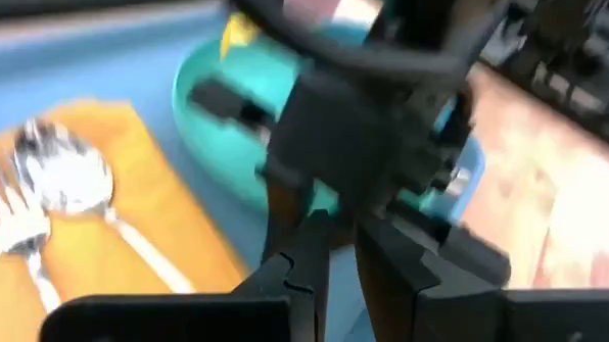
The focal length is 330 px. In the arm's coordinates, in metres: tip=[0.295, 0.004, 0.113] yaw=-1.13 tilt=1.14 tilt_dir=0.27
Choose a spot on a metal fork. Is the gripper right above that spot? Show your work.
Metal fork: pixel (7, 220)
Going straight down, the gripper lands at: (256, 323)
Offset right in the picture ≈ -0.140 m
Offset up in the picture ≈ 0.036 m
Picture right, in the arm's axes = (cos(yaw), sin(yaw)) = (cos(-1.13), sin(-1.13)) = (0.427, -0.904)
Picture up, in the arm's axes = (-sin(yaw), cos(yaw)) = (0.904, 0.427)
Move = offset right · picture right + offset up · picture up = -0.140 · (0.427, -0.904) + 0.036 · (0.904, 0.427) = (-0.027, 0.142) m
New position = tip + move = (0.295, 0.004) + (-0.027, 0.142) = (0.268, 0.146) m
Distance to move = √((-0.027)² + 0.142²) = 0.145 m
Lined up (within 0.02 m)? 0.145 ≥ 0.02, so no
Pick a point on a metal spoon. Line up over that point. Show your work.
Metal spoon: pixel (75, 179)
Going straight down, the gripper lands at: (256, 323)
Offset right in the picture ≈ -0.122 m
Offset up in the picture ≈ 0.070 m
Picture right, in the arm's axes = (cos(yaw), sin(yaw)) = (cos(-1.13), sin(-1.13)) = (0.427, -0.904)
Picture up, in the arm's axes = (-sin(yaw), cos(yaw)) = (0.904, 0.427)
Move = offset right · picture right + offset up · picture up = -0.122 · (0.427, -0.904) + 0.070 · (0.904, 0.427) = (0.011, 0.140) m
New position = tip + move = (0.295, 0.004) + (0.011, 0.140) = (0.306, 0.144) m
Distance to move = √(0.011² + 0.140²) = 0.140 m
Lined up before the move (within 0.02 m)? 0.140 ≥ 0.02, so no
